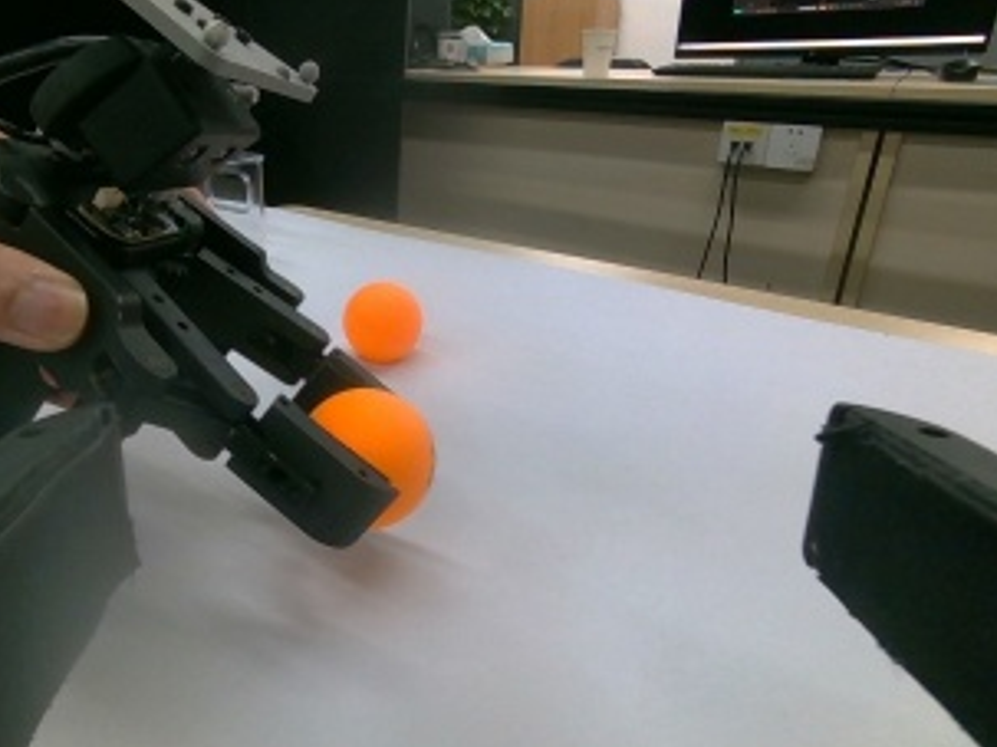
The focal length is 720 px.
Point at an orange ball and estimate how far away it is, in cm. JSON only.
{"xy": [370, 419], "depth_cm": 19.4}
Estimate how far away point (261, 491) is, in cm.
18.2
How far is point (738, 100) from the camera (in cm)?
141.7
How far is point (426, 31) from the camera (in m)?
2.068
